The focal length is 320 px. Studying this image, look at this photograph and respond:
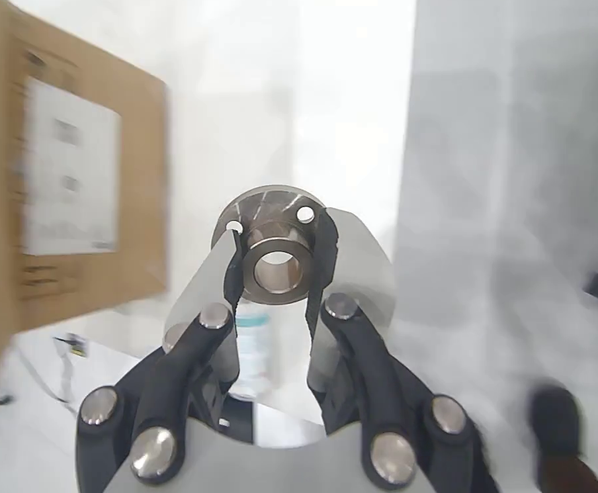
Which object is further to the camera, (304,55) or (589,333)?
(589,333)

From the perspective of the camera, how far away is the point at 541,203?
0.750 m

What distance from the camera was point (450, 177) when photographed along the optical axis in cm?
81.7

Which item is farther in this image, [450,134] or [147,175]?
[450,134]

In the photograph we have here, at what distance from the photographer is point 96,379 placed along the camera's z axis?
1.282m

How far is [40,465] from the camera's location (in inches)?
58.41

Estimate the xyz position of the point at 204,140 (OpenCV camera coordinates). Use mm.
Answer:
(-102, -108, 320)

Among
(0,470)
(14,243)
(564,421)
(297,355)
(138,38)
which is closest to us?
(14,243)

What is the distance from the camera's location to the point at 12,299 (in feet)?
0.630

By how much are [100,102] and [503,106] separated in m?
0.864

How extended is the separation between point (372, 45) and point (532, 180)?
27.50 inches

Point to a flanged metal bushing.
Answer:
(273,275)

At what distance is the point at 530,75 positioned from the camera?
2.430 feet

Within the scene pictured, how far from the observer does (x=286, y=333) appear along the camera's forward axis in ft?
0.978

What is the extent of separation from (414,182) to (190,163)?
0.674 meters

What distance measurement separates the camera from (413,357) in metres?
0.875

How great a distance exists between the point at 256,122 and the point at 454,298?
732 mm

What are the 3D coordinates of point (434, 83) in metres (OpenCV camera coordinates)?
(0.345, -0.419, 0.816)
